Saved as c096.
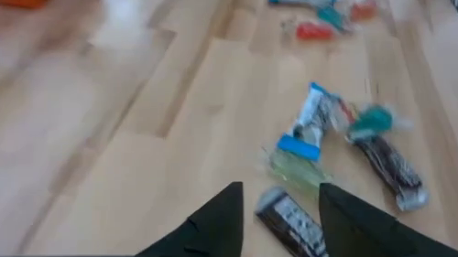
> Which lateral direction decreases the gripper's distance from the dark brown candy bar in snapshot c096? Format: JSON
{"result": "right"}
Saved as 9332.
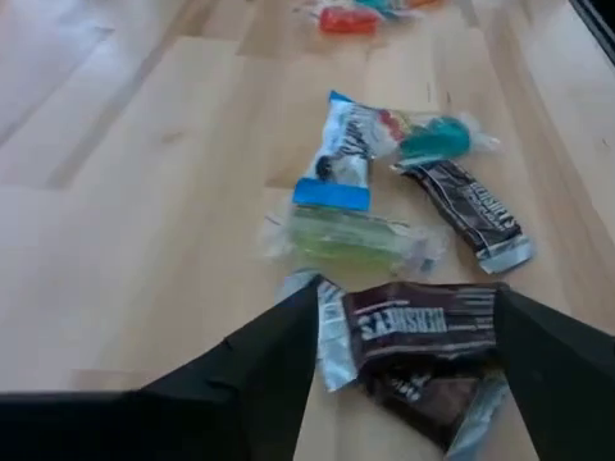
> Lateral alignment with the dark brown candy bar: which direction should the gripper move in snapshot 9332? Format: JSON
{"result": "right"}
